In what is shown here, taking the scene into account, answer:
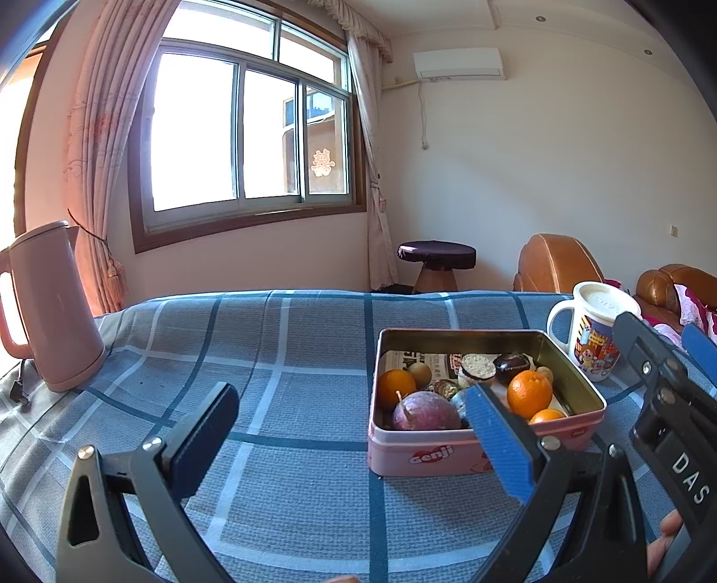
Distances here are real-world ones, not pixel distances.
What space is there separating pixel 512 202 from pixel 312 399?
2380 mm

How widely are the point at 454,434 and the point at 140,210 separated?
1.24 metres

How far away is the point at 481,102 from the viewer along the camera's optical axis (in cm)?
167.9

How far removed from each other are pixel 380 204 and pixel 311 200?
709 mm

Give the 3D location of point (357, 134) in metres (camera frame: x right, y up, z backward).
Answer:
(0.063, 1.464, -2.005)

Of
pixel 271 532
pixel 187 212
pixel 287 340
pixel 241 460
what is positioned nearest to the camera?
pixel 271 532

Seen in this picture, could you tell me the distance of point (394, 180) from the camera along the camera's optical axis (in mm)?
2355

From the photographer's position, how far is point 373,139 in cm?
199.1

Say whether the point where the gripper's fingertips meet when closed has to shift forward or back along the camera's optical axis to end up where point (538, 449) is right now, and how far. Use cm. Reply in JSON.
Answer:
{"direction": "back", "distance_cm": 7.1}

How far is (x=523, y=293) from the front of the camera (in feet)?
1.14

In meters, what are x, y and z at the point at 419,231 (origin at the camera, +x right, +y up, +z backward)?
(0.637, 0.702, -2.421)

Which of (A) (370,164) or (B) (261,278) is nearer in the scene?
(B) (261,278)

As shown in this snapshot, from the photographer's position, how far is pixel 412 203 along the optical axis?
2.36 m

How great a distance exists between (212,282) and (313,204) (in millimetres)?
930

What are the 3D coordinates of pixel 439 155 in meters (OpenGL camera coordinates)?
(0.794, 1.342, -2.079)

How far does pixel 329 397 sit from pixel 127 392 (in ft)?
0.82

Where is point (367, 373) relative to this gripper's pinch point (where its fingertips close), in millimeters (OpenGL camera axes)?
(19, -39, -168)

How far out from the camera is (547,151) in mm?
1563

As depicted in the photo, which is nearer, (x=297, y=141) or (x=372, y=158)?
(x=297, y=141)

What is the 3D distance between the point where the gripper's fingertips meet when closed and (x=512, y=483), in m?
0.09

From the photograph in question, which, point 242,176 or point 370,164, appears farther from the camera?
point 370,164

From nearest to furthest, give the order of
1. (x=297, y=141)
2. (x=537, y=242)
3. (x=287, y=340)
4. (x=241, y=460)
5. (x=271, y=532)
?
1. (x=271, y=532)
2. (x=241, y=460)
3. (x=287, y=340)
4. (x=537, y=242)
5. (x=297, y=141)

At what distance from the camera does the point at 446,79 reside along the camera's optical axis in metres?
1.73

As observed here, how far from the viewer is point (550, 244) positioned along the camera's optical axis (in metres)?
1.04

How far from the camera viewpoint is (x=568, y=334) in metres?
0.30

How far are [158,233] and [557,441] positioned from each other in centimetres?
128.0

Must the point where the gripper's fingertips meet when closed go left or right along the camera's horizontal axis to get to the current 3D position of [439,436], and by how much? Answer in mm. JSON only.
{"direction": "right", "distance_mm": 57}
